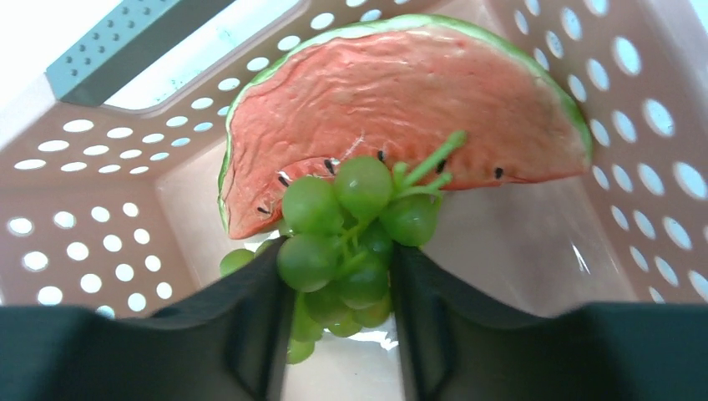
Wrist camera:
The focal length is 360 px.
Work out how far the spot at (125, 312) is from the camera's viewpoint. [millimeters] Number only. 159
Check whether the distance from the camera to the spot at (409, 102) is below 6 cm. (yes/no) no
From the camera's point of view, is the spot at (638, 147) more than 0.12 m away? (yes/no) no
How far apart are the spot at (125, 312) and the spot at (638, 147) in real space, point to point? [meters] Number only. 0.196
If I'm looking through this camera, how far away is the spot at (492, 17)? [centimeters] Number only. 14.6
